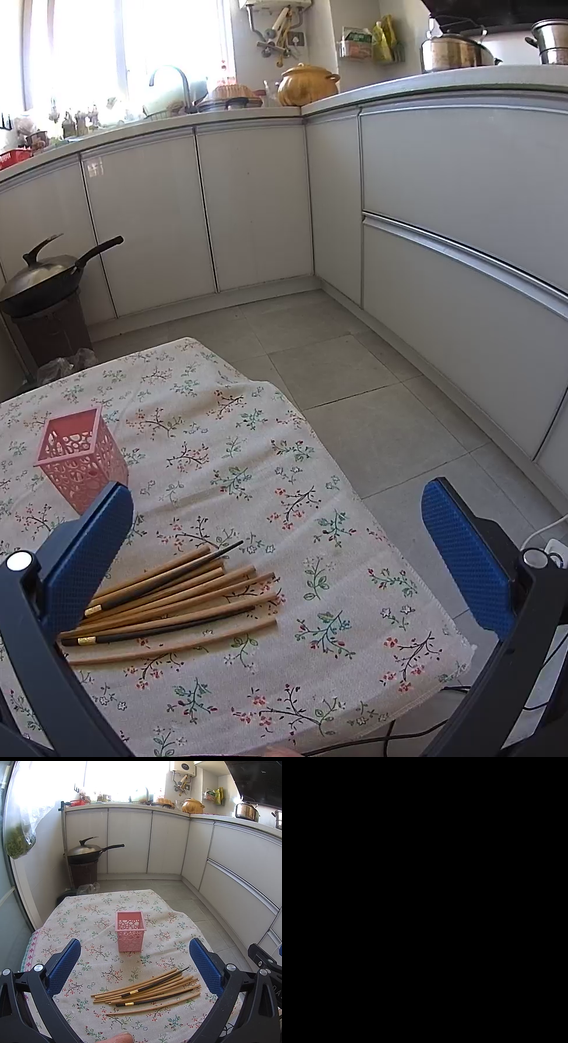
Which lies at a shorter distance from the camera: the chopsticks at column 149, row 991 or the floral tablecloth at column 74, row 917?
the chopsticks
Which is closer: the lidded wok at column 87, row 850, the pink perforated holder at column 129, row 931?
the pink perforated holder
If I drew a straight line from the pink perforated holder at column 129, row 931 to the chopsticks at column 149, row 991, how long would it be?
16.5 cm
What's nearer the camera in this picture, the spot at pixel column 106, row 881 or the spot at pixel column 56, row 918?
the spot at pixel column 56, row 918
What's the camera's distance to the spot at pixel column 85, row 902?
55.8 cm
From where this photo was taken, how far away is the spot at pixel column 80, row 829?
100.2 cm
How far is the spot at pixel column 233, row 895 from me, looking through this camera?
74.2 cm
